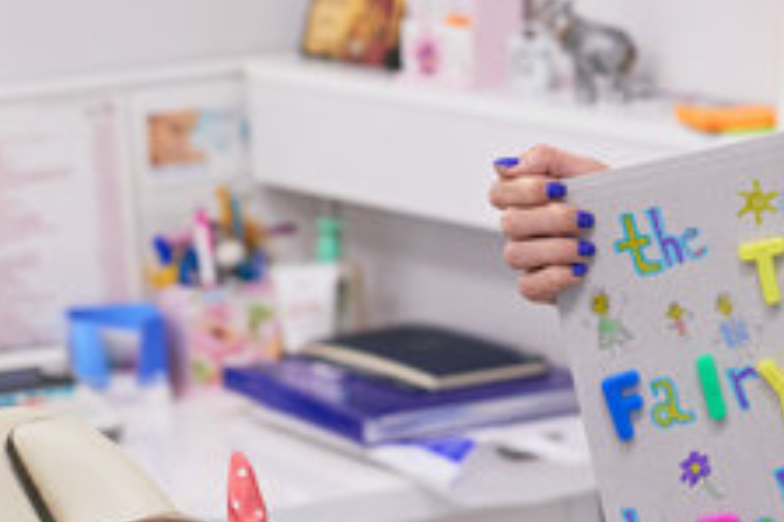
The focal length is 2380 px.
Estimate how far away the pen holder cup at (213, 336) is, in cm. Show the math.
Opposite edges: (170, 342), (281, 319)
Real span across the line of sight ≈ 16.0 cm
Span in pixels = √((281 - 170)² + (342 - 319)²) = 113 px
Distance = focal length × real span / span in pixels = 2380 × 16.0 / 113 = 337.0 cm
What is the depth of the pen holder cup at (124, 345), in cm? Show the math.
Opposite edges: (67, 344), (171, 344)
Real span across the line of sight ≈ 14.7 cm
Span in pixels = 171 - 67 = 104 px
Distance = focal length × real span / span in pixels = 2380 × 14.7 / 104 = 336.4 cm
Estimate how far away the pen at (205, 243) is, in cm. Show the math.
Opposite edges: (200, 207), (208, 288)
Real span across the line of sight ≈ 11.7 cm
Span in pixels = √((208 - 200)² + (288 - 207)²) = 81 px
Distance = focal length × real span / span in pixels = 2380 × 11.7 / 81 = 343.8 cm
